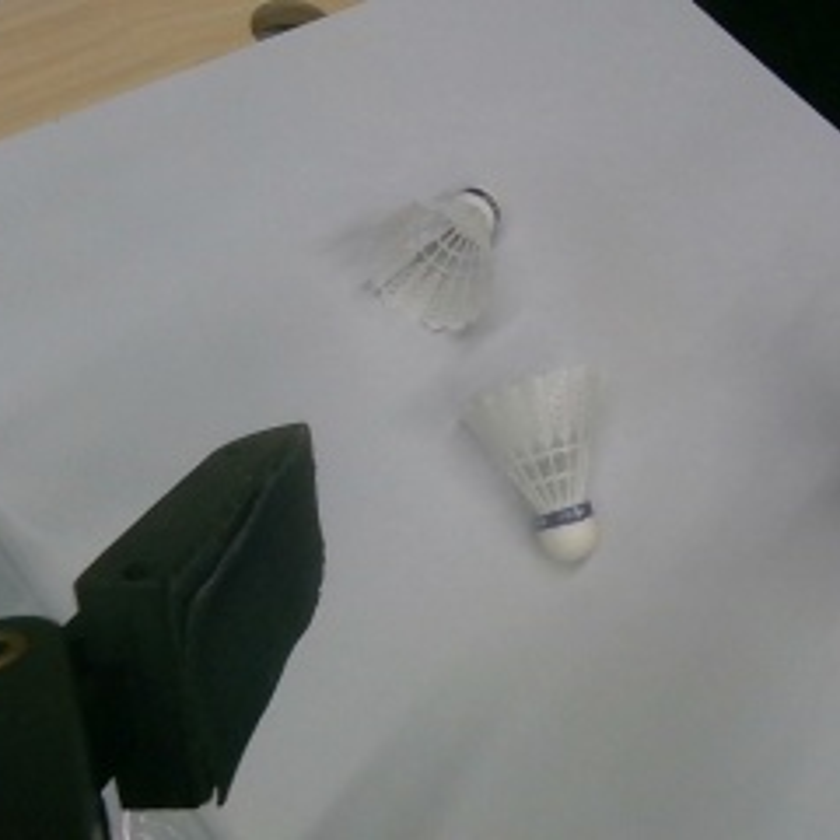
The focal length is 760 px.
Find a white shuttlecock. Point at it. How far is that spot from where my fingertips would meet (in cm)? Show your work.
Where the fingertips would meet: pixel (587, 470), depth ≈ 11.4 cm
White shuttlecock: pixel (432, 285), depth ≈ 37.4 cm
Ahead = object depth − fingertip depth = 37.4 − 11.4 = 26.0 cm
Right of the fingertips ≈ -5.4 cm
Down from the fingertips ≈ -7.4 cm
Straight-line distance = √(ahead² + right² + down²) = √(26.0² + (-5.4)² + (-7.4)²) = 27.6 cm
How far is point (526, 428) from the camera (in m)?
0.312
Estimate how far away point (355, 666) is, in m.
0.295
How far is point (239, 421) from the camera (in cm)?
32.3
